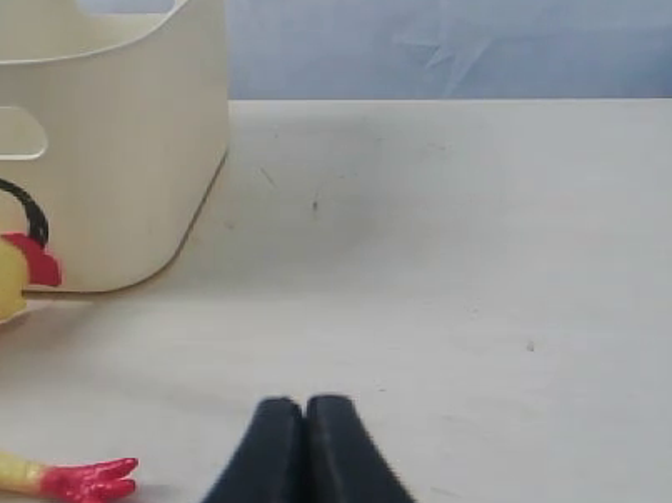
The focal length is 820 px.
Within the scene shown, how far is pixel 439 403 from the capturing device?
380mm

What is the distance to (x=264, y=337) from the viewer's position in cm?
42.5

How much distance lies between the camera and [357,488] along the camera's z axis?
8.9 centimetres

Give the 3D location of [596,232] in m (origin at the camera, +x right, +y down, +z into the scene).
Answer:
(0.155, -0.012, 0.499)

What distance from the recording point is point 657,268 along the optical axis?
0.464 meters

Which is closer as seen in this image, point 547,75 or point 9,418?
point 9,418

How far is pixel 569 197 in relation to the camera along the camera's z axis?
0.534 metres

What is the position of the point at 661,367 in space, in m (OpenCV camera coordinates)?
(0.153, 0.054, 0.397)

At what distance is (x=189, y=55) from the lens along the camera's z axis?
18.49 inches

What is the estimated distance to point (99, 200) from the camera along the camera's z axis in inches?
16.57

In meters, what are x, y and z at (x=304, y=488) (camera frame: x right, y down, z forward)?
(-0.004, 0.027, 0.093)

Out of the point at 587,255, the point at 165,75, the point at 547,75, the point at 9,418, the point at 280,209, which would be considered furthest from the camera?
the point at 547,75

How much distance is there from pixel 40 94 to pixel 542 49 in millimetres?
521

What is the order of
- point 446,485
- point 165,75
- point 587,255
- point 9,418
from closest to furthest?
point 446,485, point 9,418, point 165,75, point 587,255

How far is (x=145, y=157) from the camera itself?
43.1 centimetres

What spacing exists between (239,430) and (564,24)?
1.764 ft

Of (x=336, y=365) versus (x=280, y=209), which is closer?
(x=336, y=365)

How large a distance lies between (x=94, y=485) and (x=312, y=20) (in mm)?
562

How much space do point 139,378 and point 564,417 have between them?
20.0 centimetres

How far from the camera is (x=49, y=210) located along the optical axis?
42.1cm

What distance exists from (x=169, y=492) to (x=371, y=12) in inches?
21.71

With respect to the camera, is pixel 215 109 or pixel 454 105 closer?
pixel 215 109

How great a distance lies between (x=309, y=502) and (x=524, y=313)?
35.5cm
